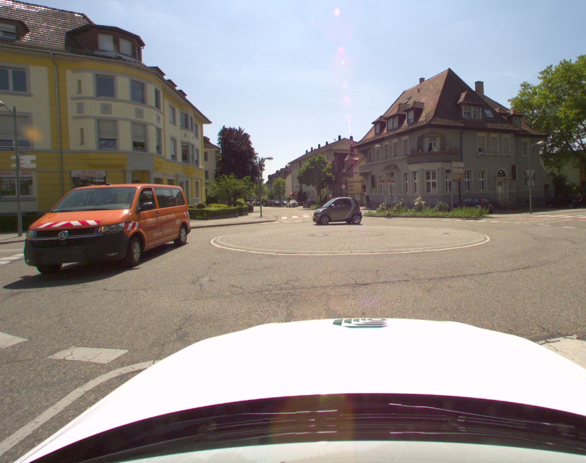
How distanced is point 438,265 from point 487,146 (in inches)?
1217

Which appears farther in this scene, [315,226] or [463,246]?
[315,226]

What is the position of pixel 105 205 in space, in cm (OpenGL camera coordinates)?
(-482, 76, -988)

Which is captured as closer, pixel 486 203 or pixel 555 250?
pixel 555 250

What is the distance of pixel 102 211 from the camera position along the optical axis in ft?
27.3

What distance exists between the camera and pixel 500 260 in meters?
6.52

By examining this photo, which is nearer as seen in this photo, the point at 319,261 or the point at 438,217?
the point at 319,261

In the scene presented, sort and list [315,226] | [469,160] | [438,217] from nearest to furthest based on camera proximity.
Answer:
[315,226], [438,217], [469,160]

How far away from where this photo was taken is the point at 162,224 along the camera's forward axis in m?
9.77

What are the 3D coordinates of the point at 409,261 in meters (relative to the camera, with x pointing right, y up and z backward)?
(2.50, -0.65, -6.76)

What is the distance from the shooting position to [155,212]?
9.52 meters

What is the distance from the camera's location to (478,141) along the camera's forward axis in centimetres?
3002

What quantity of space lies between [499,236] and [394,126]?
2830 centimetres

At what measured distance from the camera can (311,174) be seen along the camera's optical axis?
5386 cm

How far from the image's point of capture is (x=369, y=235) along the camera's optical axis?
1203 centimetres

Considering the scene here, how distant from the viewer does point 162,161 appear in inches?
1125

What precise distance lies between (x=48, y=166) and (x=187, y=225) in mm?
17754

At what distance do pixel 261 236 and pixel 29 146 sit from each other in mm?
20018

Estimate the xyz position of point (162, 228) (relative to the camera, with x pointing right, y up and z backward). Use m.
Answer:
(-3.40, 0.13, -9.85)

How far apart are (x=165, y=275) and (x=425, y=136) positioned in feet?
97.1

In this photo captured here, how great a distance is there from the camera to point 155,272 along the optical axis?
7571 millimetres

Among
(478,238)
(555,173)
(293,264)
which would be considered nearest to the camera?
(293,264)

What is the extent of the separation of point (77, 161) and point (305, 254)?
22.6 meters
